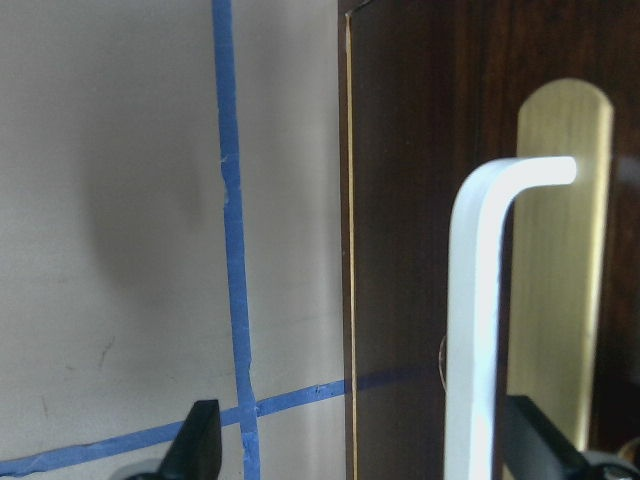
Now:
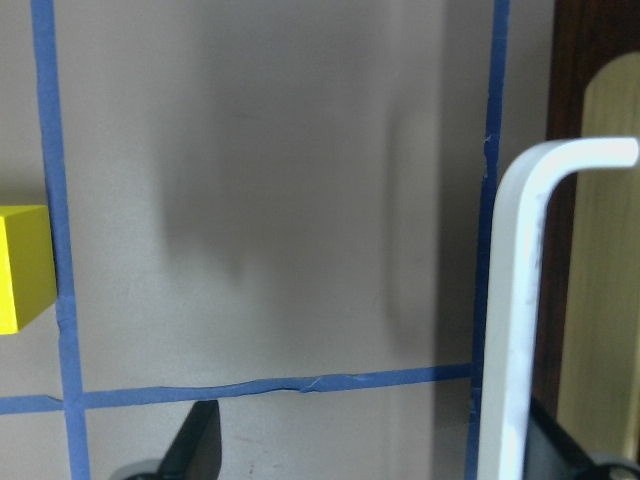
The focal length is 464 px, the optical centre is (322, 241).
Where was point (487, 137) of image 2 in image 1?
[223, 158]
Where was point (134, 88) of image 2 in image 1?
out of view
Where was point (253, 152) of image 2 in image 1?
out of view
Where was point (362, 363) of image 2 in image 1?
[97, 429]
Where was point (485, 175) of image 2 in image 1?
[226, 200]
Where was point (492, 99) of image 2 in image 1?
[223, 114]
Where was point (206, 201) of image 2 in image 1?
out of view
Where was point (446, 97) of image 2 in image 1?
[164, 114]
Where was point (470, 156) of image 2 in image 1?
[205, 180]
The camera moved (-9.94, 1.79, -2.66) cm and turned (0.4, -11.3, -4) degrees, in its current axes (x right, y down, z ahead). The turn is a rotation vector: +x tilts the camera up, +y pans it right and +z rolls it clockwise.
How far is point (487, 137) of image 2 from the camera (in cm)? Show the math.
In image 1: (223, 158)
Lens distortion: small
Corrected for the turn = (223, 158) rotated by (-0.4, 11.3, 4) degrees = (322, 160)
Disparity in x = 322 - 487 = -165 px
Pixels from centre = 322 - 322 = 0 px
Depth = (focal length * move right - pixels from centre * move ahead) / disparity = (464 * (-9.94) - 0 * (-2.66)) / (-165) = (-4612.16 - 0) / (-165) = -4612.16 / (-165) = 28.0 cm
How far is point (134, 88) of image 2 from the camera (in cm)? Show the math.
In image 1: out of view, so can't triangulate
Depth ~ 23.6 cm
